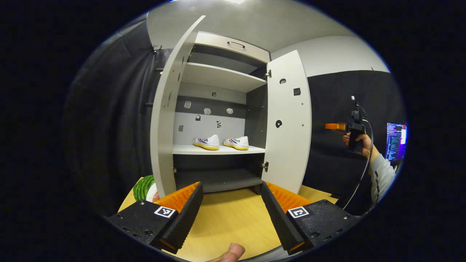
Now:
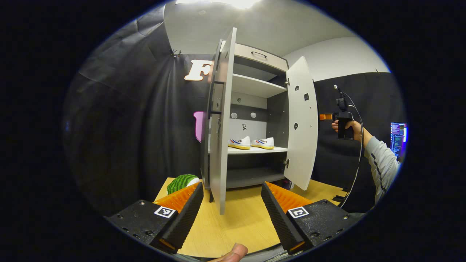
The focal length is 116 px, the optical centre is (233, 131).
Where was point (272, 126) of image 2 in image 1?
[250, 123]
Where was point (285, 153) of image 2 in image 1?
[263, 155]
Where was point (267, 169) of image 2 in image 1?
[241, 173]
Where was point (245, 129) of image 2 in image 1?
[219, 127]
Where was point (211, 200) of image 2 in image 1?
hidden
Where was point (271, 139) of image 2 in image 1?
[245, 138]
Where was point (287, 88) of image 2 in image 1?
[267, 81]
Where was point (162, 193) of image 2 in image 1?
[132, 196]
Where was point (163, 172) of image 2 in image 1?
[137, 172]
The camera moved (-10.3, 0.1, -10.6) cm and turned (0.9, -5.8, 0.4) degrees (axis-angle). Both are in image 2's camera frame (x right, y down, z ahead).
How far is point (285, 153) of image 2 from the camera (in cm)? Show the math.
Same point in image 1: (263, 155)
Lens distortion: too large to triangulate
Depth by eye ≈ 66.3 cm
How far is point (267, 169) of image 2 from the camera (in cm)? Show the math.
Same point in image 1: (241, 173)
Lens distortion: too large to triangulate
Depth by eye ≈ 73.9 cm
